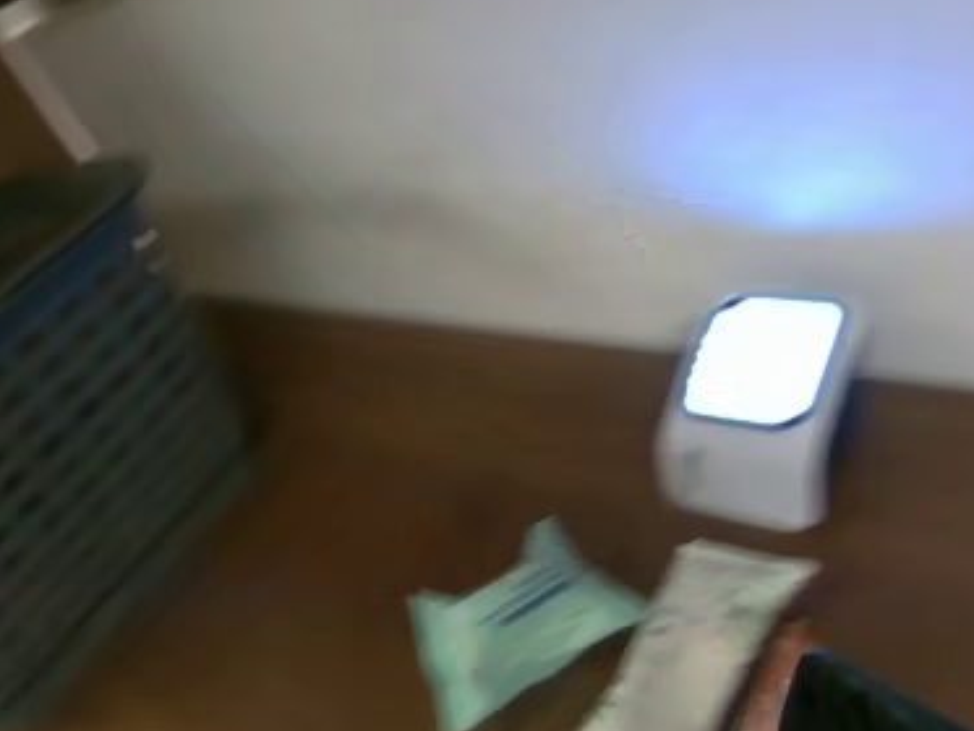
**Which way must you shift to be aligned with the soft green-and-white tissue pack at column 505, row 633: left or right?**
Hmm, right.

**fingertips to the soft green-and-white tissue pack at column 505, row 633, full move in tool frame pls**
The gripper should go 77 millimeters right, 256 millimeters down and 306 millimeters forward.

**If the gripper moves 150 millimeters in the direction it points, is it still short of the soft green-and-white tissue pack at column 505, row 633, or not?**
Yes

